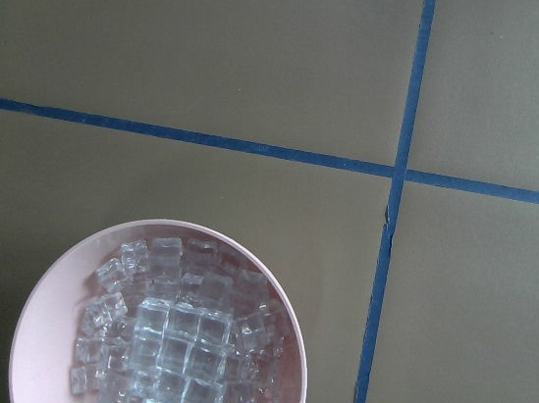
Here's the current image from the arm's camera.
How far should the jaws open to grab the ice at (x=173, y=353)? Around 2.1 centimeters across.
